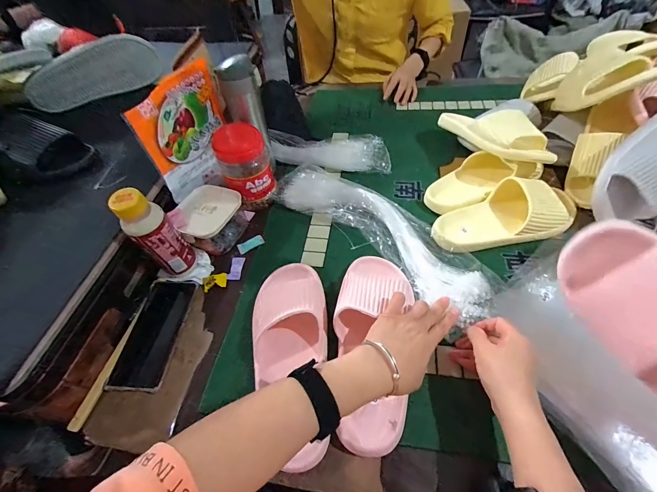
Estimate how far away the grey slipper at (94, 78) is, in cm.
69.5
